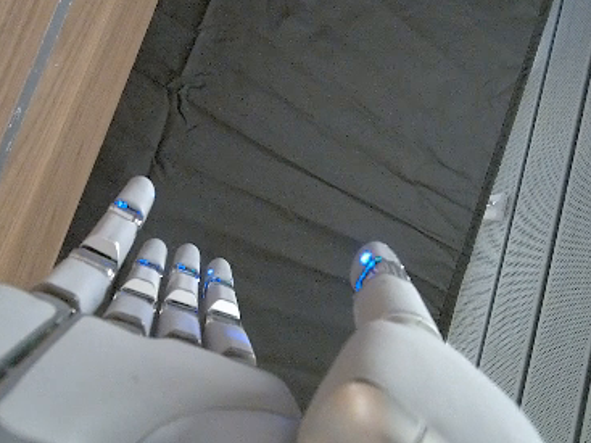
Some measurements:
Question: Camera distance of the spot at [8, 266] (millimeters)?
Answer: around 304 millimeters

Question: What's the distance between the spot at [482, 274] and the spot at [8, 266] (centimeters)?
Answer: around 185.9 centimeters

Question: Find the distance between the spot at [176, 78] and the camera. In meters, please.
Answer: around 0.638 meters

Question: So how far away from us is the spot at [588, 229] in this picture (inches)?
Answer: around 58.4 inches

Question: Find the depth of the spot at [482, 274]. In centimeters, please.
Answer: around 177.3 centimeters

